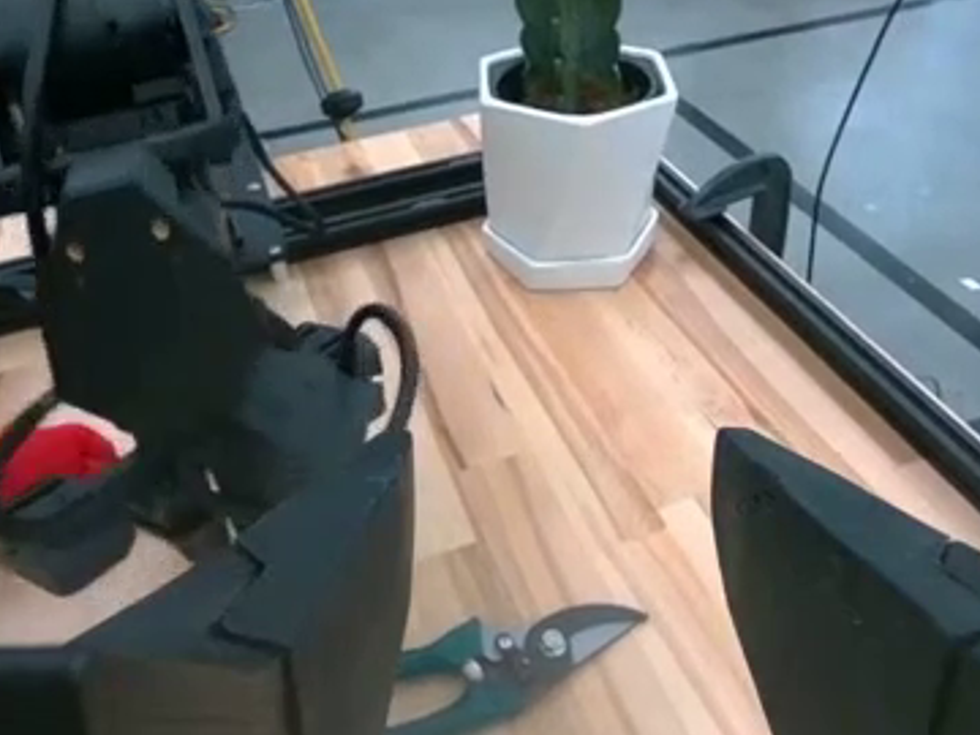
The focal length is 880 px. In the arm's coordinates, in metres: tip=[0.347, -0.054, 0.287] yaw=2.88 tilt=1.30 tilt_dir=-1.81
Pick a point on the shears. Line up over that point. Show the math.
Shears: at (507, 641)
Where the gripper would land: below the image
Offset right in the image ≈ -0.021 m
Offset up in the image ≈ 0.166 m
Image right, in the arm's axes = (cos(yaw), sin(yaw)) = (cos(2.88), sin(2.88)) = (-0.966, 0.259)
Image up, in the arm's axes = (-sin(yaw), cos(yaw)) = (-0.259, -0.966)
Move = offset right * image right + offset up * image up = -0.021 * (-0.966, 0.259) + 0.166 * (-0.259, -0.966) = (-0.023, -0.166) m
New position = tip + move = (0.347, -0.054) + (-0.023, -0.166) = (0.324, -0.220) m
Distance to move = sqrt((-0.023)^2 + (-0.166)^2) = 0.168 m
Lined up already (within 0.02 m)? 0.168 >= 0.02, so no
